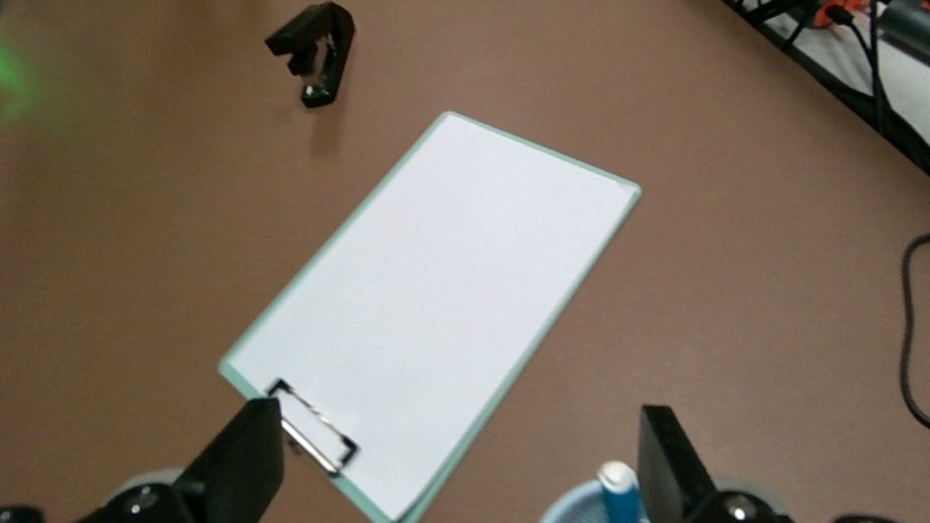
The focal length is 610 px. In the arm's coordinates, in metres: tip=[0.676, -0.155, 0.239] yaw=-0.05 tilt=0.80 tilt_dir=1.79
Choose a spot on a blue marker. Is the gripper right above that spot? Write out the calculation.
Blue marker: pixel (619, 484)
Spot straight below the gripper: (569, 513)
Offset right in the image: about 0.026 m
Offset up in the image: about 0.006 m
Image right, in the arm's axes = (cos(yaw), sin(yaw)) = (cos(-0.05), sin(-0.05)) = (0.999, -0.050)
Image up, in the arm's axes = (-sin(yaw), cos(yaw)) = (0.050, 0.999)
Move = offset right * image right + offset up * image up = 0.026 * (0.999, -0.050) + 0.006 * (0.050, 0.999) = (0.026, 0.005) m
New position = tip + move = (0.676, -0.155) + (0.026, 0.005) = (0.702, -0.150) m
Length of the move = sqrt(0.026^2 + 0.005^2) = 0.026 m
Lined up (within 0.02 m)? 0.026 >= 0.02, so no
